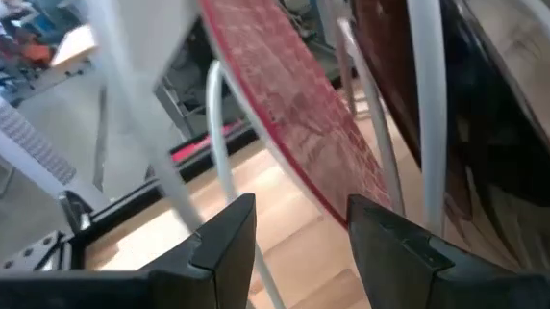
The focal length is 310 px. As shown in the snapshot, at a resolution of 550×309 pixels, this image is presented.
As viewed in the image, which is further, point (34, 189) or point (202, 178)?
point (34, 189)

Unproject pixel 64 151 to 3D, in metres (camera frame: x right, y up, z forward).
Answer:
(-1.780, 0.025, 2.609)

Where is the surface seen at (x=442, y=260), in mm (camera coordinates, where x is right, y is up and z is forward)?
(34, -21, 62)

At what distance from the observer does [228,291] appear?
0.067 m

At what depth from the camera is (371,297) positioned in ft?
0.285

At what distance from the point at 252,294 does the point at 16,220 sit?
8.424 feet

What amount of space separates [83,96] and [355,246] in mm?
4109

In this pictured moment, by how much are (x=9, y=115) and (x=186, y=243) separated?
163.5 centimetres

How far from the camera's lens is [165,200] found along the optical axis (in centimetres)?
33.7

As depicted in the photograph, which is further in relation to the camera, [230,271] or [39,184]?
[39,184]

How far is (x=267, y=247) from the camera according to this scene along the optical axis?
0.252 m

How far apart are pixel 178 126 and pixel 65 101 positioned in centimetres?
233.1

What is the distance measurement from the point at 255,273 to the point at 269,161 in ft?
0.401

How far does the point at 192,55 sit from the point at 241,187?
1.976m

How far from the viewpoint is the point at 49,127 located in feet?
10.254

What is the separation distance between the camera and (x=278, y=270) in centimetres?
23.5

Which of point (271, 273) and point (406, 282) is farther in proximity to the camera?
point (271, 273)

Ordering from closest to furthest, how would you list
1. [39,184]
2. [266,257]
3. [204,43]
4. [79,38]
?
[266,257] < [39,184] < [79,38] < [204,43]

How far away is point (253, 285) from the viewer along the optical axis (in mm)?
233

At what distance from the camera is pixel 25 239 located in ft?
6.249

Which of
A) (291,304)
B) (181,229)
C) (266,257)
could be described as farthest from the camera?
(181,229)

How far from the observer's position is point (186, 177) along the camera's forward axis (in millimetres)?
345

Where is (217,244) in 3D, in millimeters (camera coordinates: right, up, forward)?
(-13, -20, 68)
